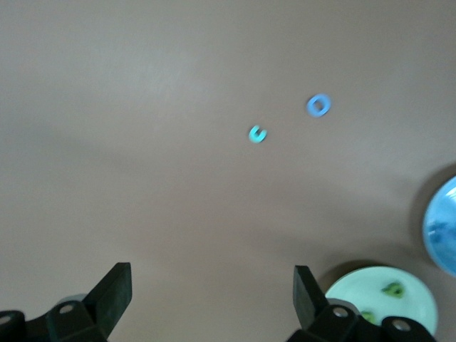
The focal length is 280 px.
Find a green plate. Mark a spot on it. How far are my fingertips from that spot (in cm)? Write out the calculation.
Where the fingertips would meet: at (212, 278), depth ≈ 16.4 cm
Green plate: at (382, 291), depth ≈ 48.2 cm
Ahead = object depth - fingertip depth = 48.2 - 16.4 = 31.8 cm
Right of the fingertips ≈ 27.8 cm
Down from the fingertips ≈ 14.5 cm
Total distance = √(ahead² + right² + down²) = √(31.8² + 27.8² + 14.5²) = 44.7 cm
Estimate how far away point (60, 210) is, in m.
0.502
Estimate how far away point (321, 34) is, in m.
0.432
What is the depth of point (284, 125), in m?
0.456
